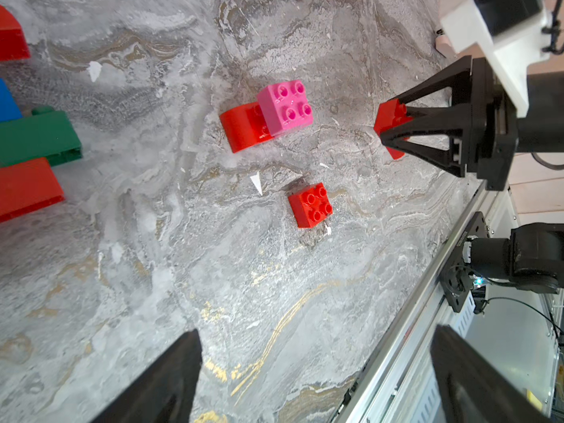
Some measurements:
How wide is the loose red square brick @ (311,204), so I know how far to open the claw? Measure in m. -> approx. 0.036 metres
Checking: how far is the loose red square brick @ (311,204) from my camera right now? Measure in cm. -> approx. 25.4 centimetres
